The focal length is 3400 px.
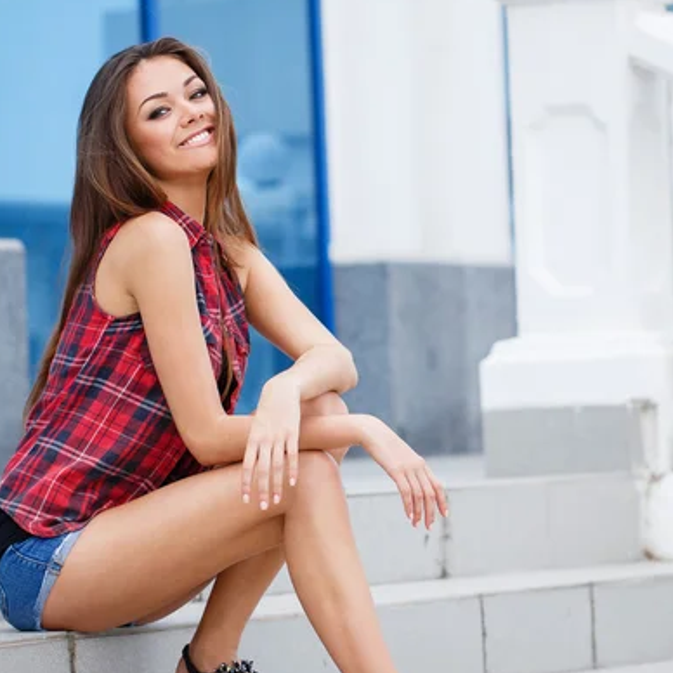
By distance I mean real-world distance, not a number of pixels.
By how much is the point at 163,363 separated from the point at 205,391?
102 millimetres

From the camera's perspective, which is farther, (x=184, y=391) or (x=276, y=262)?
(x=276, y=262)

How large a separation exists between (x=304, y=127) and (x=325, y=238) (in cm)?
42

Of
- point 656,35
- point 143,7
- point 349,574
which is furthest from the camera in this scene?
point 143,7

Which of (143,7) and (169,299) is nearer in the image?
(169,299)

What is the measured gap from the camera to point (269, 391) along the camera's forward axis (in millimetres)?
5855

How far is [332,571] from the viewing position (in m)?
5.67

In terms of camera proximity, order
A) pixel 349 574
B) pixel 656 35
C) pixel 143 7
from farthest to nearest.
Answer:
pixel 143 7 > pixel 656 35 > pixel 349 574

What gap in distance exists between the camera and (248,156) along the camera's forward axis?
12.5 m

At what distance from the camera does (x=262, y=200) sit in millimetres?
12508

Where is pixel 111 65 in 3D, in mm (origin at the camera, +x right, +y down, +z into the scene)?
(-419, -506, 6323)

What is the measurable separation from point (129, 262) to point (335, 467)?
1.73ft

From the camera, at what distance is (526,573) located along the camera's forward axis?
8.21 m

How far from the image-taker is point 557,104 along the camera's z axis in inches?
355

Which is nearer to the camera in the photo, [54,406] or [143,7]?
[54,406]

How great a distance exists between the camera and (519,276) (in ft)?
29.9

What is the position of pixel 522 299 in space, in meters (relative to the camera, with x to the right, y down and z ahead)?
(0.50, -0.10, 9.10)

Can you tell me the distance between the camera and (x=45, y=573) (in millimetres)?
5929

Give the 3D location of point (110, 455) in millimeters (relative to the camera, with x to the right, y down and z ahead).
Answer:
(-403, 212, 6044)

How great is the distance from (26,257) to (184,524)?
517 centimetres

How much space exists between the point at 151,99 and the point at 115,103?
7 centimetres

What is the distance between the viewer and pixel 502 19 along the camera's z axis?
13.6m

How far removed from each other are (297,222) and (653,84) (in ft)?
12.1
